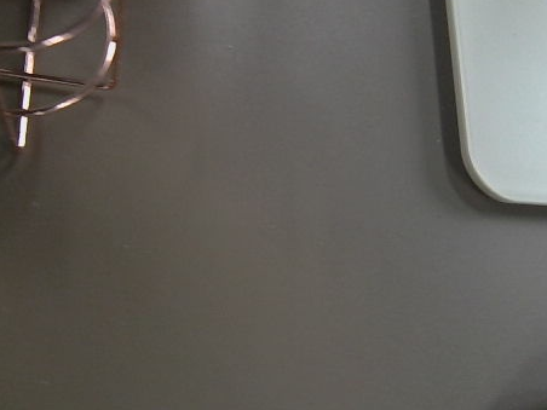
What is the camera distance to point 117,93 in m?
0.33

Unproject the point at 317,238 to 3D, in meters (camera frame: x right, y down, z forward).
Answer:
(0.027, 0.021, 0.348)

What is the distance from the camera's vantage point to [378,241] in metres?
0.36

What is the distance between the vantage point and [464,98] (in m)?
0.40

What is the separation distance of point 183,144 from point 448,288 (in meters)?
0.19

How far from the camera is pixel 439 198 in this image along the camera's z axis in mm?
379

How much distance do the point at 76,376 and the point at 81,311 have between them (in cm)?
3.4

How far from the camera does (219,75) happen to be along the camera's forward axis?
1.161 ft

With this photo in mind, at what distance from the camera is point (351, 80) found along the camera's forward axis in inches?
14.97

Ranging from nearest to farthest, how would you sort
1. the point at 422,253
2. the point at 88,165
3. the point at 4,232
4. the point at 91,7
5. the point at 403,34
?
the point at 4,232 → the point at 88,165 → the point at 91,7 → the point at 422,253 → the point at 403,34

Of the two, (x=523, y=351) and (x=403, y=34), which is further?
(x=403, y=34)

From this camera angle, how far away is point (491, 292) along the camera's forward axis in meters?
0.38

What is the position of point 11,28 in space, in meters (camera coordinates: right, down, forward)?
(-0.152, -0.103, 0.322)

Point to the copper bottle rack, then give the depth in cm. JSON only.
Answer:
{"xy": [19, 28], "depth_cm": 32.4}

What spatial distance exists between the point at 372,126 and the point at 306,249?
97 millimetres

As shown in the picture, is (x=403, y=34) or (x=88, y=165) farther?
(x=403, y=34)

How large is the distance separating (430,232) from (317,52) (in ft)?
0.46

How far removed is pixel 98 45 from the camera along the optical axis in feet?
1.10
